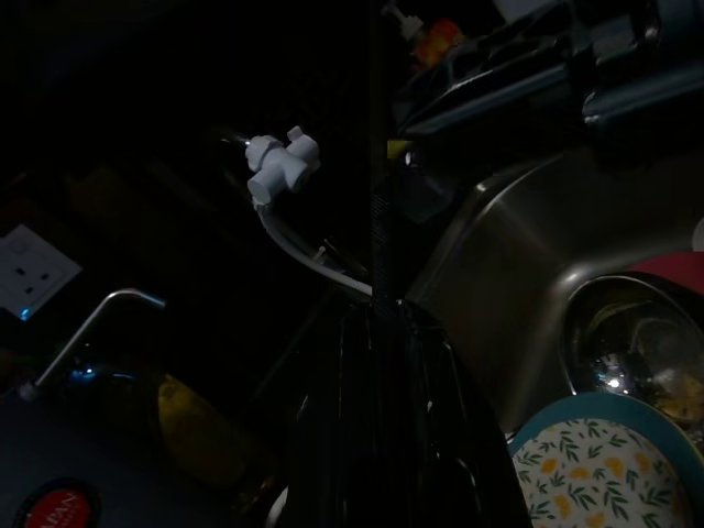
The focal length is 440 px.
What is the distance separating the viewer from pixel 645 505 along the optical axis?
35.2 cm

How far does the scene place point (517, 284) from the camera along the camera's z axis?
646 millimetres

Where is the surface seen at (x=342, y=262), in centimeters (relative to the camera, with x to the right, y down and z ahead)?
(-1.2, -1.0, 56.9)

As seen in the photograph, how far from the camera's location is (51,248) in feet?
1.64

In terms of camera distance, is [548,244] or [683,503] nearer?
[683,503]

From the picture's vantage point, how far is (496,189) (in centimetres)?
65.9

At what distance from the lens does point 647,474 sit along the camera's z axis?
361 millimetres

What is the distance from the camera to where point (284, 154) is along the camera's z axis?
41.8 centimetres

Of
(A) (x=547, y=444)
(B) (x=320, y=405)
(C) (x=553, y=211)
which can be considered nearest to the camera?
(B) (x=320, y=405)

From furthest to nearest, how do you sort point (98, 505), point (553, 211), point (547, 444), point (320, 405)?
1. point (553, 211)
2. point (547, 444)
3. point (98, 505)
4. point (320, 405)

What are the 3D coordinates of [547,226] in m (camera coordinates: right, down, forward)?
(0.284, -0.064, 0.635)

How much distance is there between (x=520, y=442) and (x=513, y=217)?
0.31 m

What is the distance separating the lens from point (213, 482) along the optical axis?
1.556 ft

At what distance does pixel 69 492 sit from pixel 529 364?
537 mm

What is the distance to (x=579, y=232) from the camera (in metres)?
0.62

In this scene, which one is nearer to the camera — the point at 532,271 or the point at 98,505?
the point at 98,505

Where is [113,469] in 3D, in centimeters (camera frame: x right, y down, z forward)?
(-17.3, 14.5, 31.7)

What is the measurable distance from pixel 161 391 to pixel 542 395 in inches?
18.18

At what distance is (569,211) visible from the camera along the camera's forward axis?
24.09 inches

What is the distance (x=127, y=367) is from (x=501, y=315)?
479 millimetres

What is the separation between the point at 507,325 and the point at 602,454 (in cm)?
23.8

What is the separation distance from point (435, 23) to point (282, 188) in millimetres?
409
